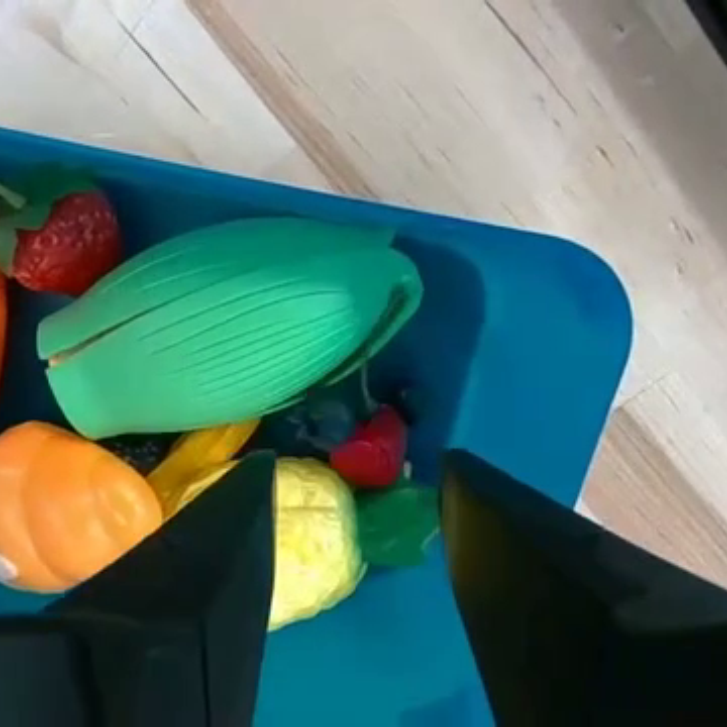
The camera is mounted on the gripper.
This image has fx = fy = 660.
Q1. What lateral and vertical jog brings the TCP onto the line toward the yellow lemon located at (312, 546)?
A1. 0.9 centimetres left and 4.2 centimetres down to line up with the yellow lemon located at (312, 546).

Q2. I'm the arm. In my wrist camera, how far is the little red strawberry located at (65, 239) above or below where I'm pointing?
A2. You need 2.9 centimetres up.

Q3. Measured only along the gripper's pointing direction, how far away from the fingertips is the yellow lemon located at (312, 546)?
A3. 3.9 centimetres more.

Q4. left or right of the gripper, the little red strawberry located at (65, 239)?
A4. Confirmed: left.

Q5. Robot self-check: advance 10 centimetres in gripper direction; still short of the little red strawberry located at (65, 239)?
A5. No

